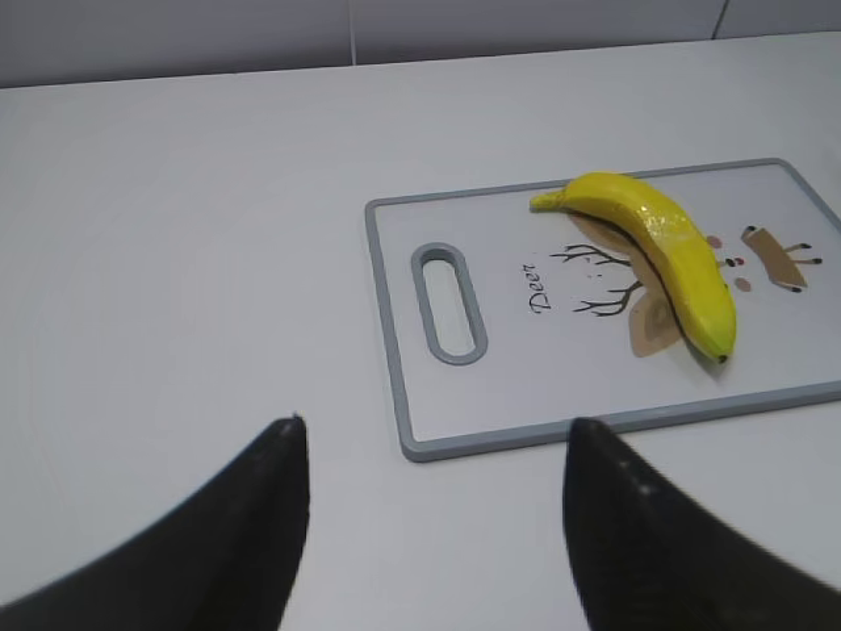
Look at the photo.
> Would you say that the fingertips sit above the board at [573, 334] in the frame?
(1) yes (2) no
(2)
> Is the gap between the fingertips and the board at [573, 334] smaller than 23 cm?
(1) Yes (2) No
(2)
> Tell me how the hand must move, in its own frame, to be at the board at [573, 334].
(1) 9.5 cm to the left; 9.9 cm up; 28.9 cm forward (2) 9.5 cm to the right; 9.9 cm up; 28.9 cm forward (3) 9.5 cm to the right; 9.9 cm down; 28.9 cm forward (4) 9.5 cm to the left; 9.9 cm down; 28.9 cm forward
(3)
